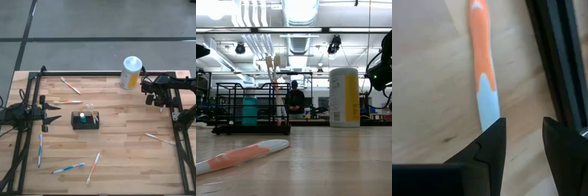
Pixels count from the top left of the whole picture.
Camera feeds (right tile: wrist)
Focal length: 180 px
fingertip distance (the orange-and-white toothbrush at (482, 65)) ... 4.8 centimetres
alignment offset from the gripper axis to the black frame rail at (556, 60) ... 2.0 centimetres right, 3.6 centimetres up
the black frame rail at (556, 60) depth ... 12.0 centimetres
